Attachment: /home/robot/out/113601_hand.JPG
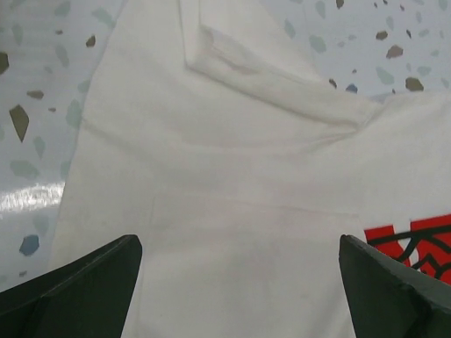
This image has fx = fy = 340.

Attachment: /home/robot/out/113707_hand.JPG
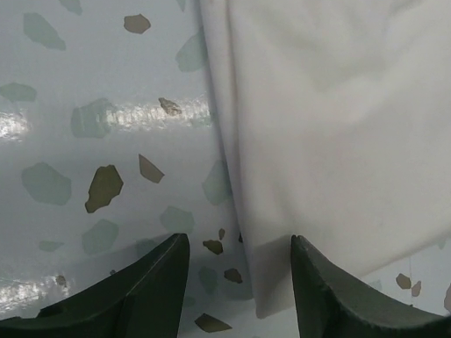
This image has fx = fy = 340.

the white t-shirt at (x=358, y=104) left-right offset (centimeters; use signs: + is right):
+6.0
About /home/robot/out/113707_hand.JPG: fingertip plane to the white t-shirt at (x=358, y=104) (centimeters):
6.4
